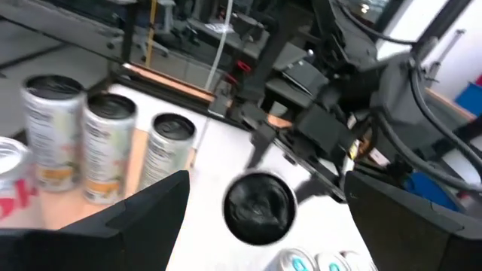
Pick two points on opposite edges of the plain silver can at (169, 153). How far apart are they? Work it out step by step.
Real size ≈ 5.0 cm
Edge pixels: (147, 149), (188, 158)
Apparent size = sqrt((188 - 147)^2 + (158 - 149)^2) = 42 px
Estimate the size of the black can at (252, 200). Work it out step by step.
Real size ≈ 5.6 cm
Edge pixels: (233, 181), (285, 234)
Apparent size = sqrt((285 - 233)^2 + (234 - 181)^2) = 74 px
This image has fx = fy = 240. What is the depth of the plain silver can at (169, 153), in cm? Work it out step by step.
Depth = focal length * real size / apparent size = 240 * 5.0 / 42 = 28.6 cm
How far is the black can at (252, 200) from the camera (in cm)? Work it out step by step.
Depth = focal length * real size / apparent size = 240 * 5.6 / 74 = 18.2 cm
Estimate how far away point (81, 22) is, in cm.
313.9
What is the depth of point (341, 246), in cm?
54.2
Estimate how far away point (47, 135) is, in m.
0.283
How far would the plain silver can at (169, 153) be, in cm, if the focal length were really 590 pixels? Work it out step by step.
Depth = focal length * real size / apparent size = 590 * 5.0 / 42 = 70.2 cm
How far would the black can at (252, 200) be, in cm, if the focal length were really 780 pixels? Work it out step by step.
Depth = focal length * real size / apparent size = 780 * 5.6 / 74 = 59.0 cm
